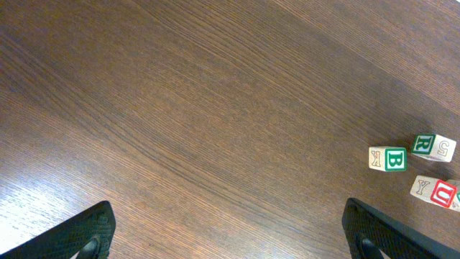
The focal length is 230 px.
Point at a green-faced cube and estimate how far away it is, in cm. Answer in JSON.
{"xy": [433, 147], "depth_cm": 30.3}
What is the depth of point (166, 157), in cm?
30.7
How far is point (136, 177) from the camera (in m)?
0.303
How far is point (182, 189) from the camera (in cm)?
30.8
